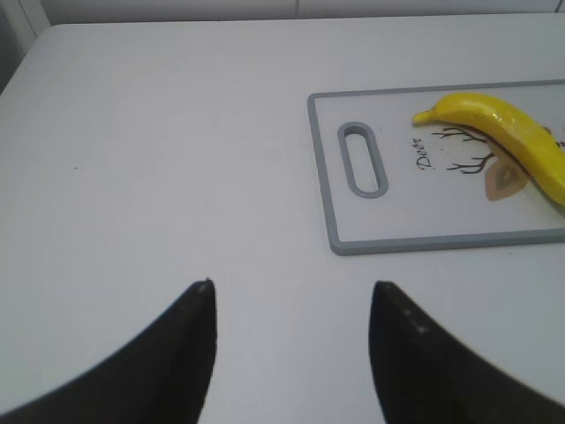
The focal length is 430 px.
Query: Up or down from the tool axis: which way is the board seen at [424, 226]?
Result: Down.
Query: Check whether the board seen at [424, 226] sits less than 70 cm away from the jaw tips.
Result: Yep.
